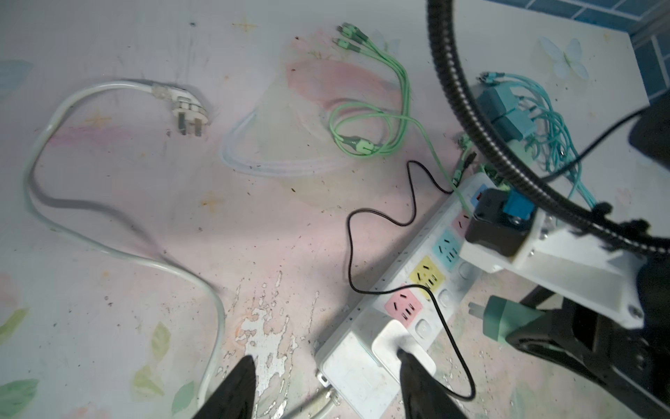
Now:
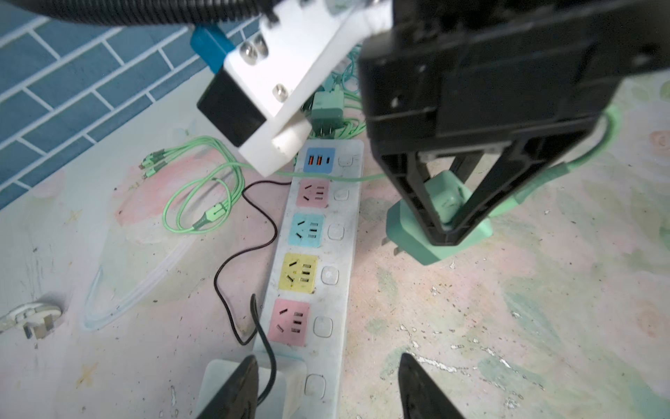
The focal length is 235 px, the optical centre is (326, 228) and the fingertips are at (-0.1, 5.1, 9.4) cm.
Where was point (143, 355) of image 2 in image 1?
[266, 227]
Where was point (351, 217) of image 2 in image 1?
[479, 269]
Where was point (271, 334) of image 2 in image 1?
[388, 305]
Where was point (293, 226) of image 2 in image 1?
[441, 238]
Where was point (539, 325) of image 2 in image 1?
[518, 418]
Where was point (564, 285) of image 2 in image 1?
[544, 409]
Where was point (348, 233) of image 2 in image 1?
[471, 279]
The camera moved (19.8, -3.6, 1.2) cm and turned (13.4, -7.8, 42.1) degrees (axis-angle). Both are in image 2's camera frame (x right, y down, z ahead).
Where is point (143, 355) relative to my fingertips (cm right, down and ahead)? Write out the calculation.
In image 1: (266, 227)
Lens distortion: small
With the camera's turn undone = (266, 227) rotated by (-13.4, 7.8, -42.1) degrees = (329, 308)
Shift in x = 329 − 143 = 186 px
Pixels from centre = 329 − 326 = 3 px
Depth = (focal length × move right − pixels from centre × move ahead) ÷ shift = (235 × 19.8 − 3 × 1.2) ÷ 186 = (4653 − 3.6) ÷ 186 = 4649.4 ÷ 186 = 25.0 cm
Right of the camera ≈ -19.4 cm
Down from the camera ≈ 12.5 cm
Offset = (right, down, depth) − fingertips = (-19.4, 12.5, 25.0) − (-0.1, 5.1, 9.4) = (-19.3, 7.4, 15.6) cm
Between the fingers? no
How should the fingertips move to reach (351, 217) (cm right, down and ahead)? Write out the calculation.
In image 1: (479, 269)
Lens distortion: small
With the camera's turn undone = (479, 269) rotated by (-13.4, 7.8, -42.1) degrees = (535, 188)
Shift in x = 535 − 351 = 184 px
Pixels from centre = 535 − 326 = 209 px
Depth = (focal length × move right − pixels from centre × move ahead) ÷ shift = (235 × 19.8 − 209 × 1.2) ÷ 184 = (4653 − 250.8) ÷ 184 = 4402.2 ÷ 184 = 23.9 cm
Right of the camera = (x − centre x) × depth ÷ focal length = (351 − 326) × 23.9 ÷ 235 = 2.5 cm
Down from the camera = (y − centre y) × depth ÷ focal length = (217 − 228) × 23.9 ÷ 235 = -1.1 cm
Offset = (right, down, depth) − fingertips = (2.5, -1.1, 23.9) − (-0.1, 5.1, 9.4) = (2.6, -6.2, 14.5) cm
Between the fingers? no
